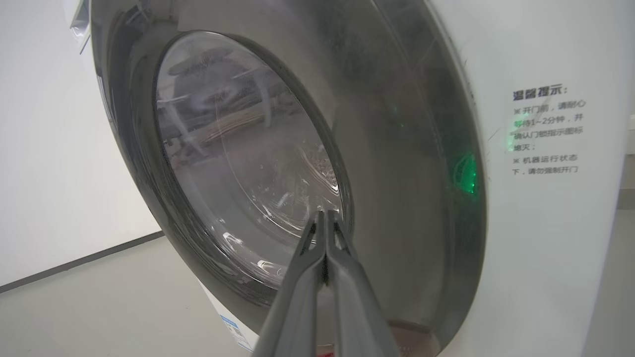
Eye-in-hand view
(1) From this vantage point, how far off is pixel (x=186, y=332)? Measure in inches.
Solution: 30
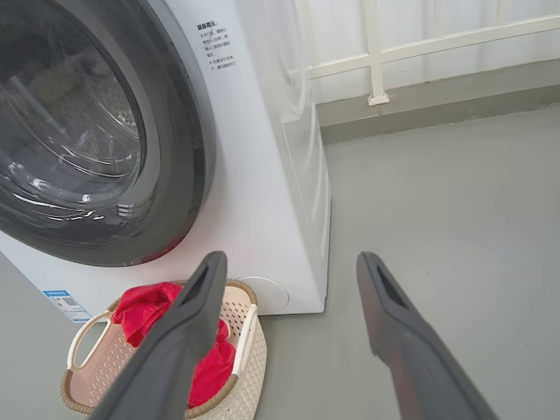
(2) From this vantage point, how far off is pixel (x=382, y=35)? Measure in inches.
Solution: 49
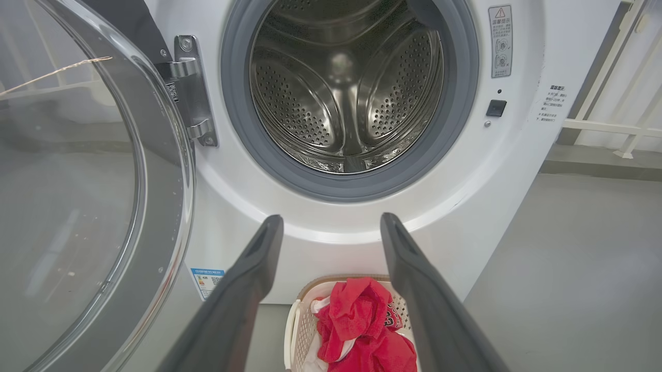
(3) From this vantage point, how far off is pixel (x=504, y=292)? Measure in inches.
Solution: 26
